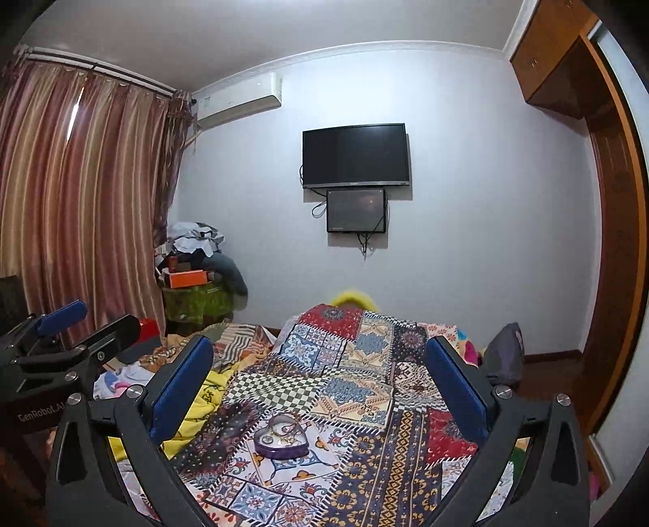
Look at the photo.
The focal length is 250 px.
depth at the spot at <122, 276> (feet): 4.9
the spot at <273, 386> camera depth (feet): 1.9
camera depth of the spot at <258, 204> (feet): 6.2
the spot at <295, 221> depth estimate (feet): 5.9
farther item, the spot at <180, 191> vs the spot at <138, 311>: spot at <180, 191>
